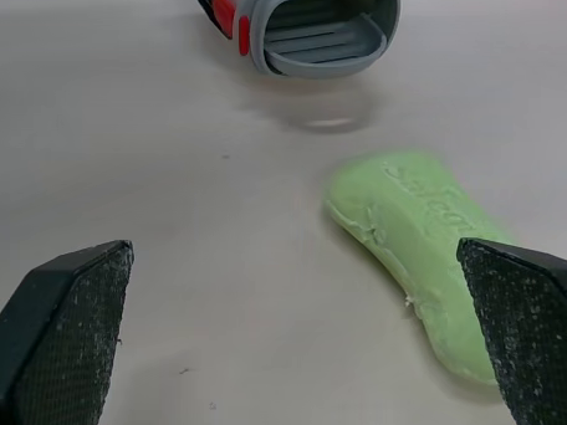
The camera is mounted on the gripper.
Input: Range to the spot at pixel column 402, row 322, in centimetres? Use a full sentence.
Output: From the viewpoint of this photo, the spot at pixel column 402, row 322 is 15.4 cm away.
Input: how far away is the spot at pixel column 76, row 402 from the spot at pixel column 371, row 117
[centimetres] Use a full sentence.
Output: The vector from the spot at pixel column 371, row 117 to the spot at pixel column 76, row 402 has a length of 18.9 cm.
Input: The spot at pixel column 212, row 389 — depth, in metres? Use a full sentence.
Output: The distance from the camera to the spot at pixel column 212, row 389 is 0.126 m.
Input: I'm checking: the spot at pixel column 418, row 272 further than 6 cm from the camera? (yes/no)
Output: Yes.
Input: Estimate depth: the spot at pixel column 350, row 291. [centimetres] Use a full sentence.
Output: Measured from the camera, the spot at pixel column 350, row 291 is 15.9 cm away.
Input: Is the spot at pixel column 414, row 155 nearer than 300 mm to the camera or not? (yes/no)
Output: Yes.
